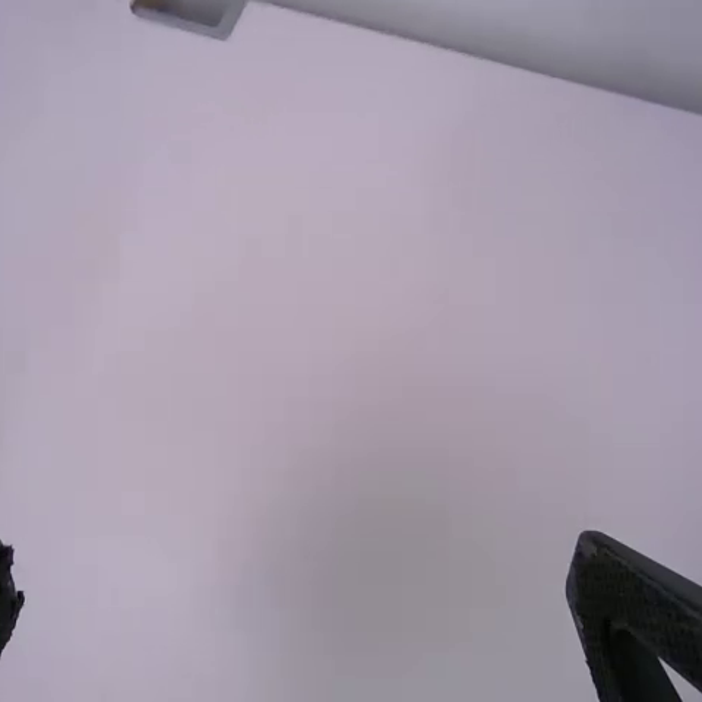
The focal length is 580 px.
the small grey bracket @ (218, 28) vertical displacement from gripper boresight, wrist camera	up 10 centimeters
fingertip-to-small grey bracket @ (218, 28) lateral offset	left 4 centimeters
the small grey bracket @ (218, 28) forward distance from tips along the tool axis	31 centimeters
